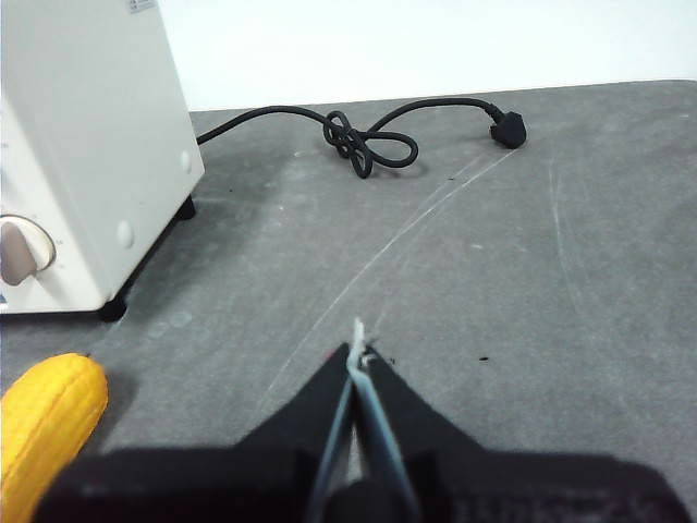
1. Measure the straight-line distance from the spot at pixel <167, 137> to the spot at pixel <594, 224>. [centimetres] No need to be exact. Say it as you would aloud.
Thirty-four centimetres.
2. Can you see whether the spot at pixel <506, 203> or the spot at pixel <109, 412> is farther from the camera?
The spot at pixel <506, 203>.
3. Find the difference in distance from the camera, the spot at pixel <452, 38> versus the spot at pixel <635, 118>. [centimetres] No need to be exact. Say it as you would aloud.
Nine centimetres.
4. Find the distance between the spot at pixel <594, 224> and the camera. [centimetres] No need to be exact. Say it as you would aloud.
Thirty-nine centimetres.
